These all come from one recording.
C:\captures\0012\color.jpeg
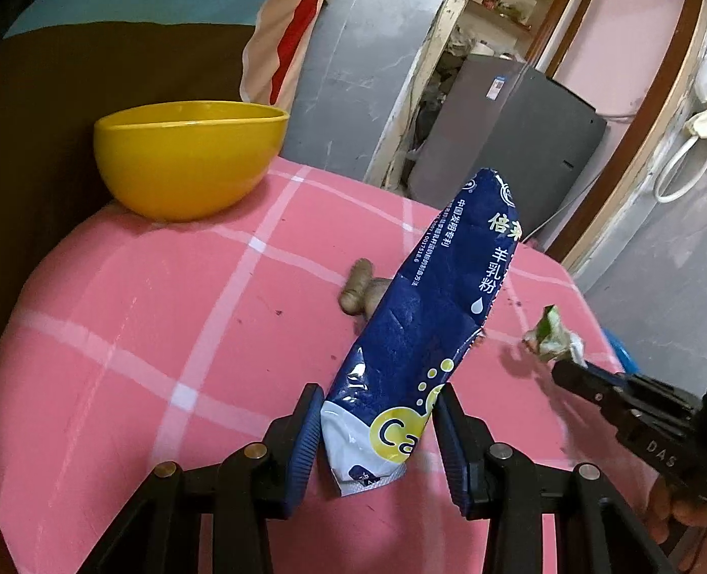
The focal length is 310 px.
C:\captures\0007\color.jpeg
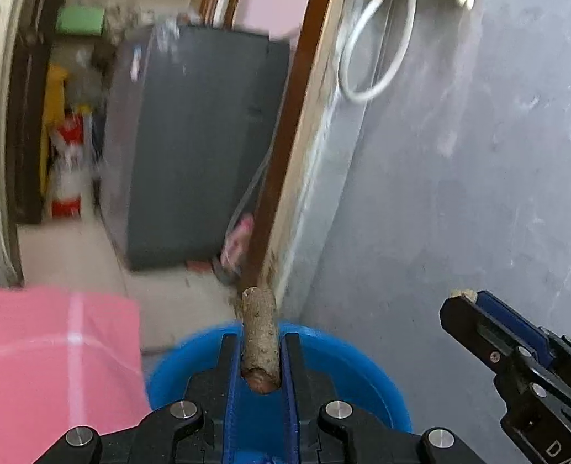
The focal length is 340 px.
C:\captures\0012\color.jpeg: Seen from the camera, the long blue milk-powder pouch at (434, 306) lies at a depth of 12.1 cm.
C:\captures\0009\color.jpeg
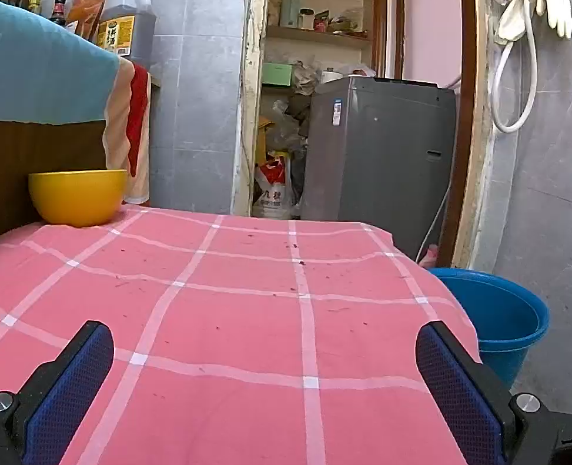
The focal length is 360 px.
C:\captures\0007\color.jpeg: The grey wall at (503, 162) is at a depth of 53.1 cm.
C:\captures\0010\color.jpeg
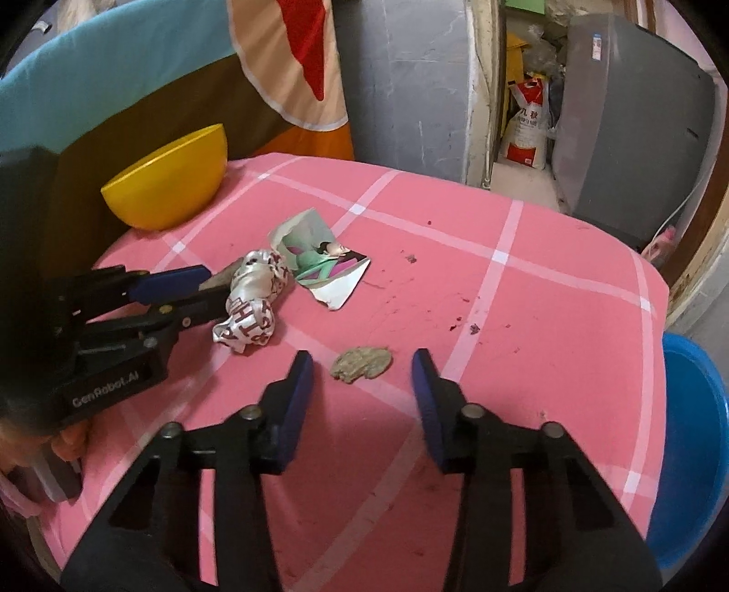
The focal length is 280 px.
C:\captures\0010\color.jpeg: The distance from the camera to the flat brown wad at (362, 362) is 12.2 cm.
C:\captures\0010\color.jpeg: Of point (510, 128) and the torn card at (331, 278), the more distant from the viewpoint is point (510, 128).
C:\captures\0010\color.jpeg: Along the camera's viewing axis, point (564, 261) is 14.0 cm out.
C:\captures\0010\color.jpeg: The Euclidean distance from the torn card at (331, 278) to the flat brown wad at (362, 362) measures 5.6 cm.
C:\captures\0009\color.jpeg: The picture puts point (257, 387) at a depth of 19.1 cm.
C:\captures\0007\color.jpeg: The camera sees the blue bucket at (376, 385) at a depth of 34.8 cm.
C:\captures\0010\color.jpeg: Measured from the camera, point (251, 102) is 28.9 cm away.
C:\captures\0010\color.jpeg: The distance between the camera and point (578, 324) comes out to 11.1 cm.
